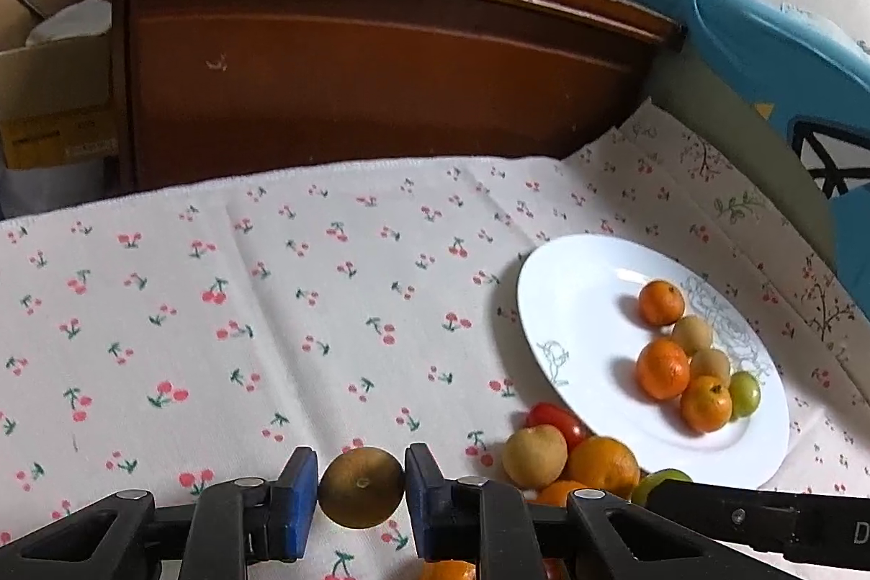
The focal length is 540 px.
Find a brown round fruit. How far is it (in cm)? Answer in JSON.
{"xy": [362, 489], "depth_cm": 13.8}
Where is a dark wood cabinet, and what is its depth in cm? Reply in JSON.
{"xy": [364, 70], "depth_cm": 36.1}
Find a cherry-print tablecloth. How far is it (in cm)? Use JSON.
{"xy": [220, 336], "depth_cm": 25.2}
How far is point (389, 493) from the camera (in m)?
0.140
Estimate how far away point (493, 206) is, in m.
0.377
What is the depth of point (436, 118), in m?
0.409
